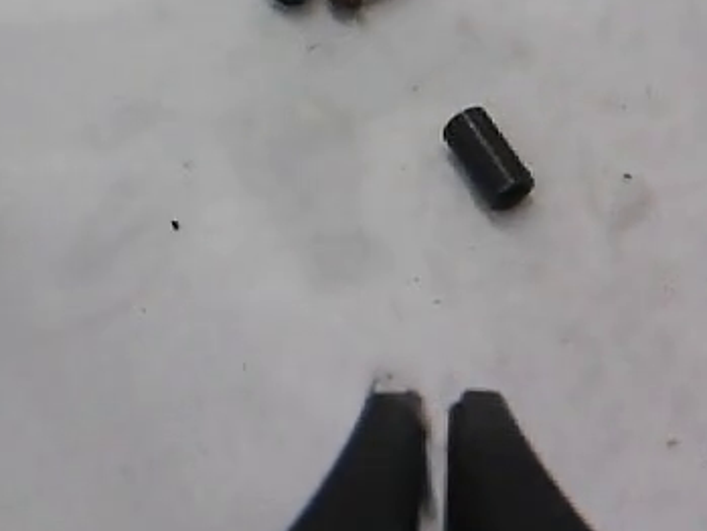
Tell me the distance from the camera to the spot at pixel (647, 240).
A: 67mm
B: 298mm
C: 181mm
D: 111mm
B
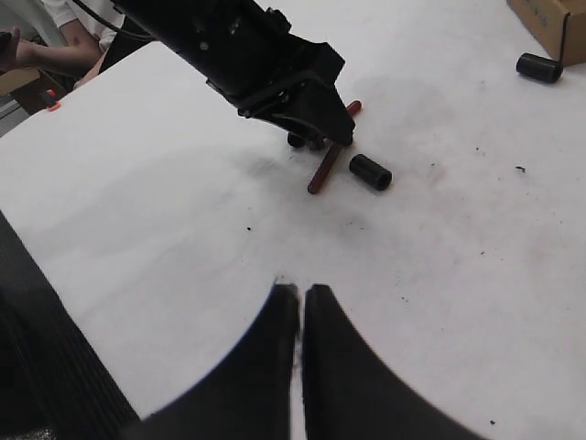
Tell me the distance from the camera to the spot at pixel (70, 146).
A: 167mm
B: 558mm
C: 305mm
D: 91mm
B
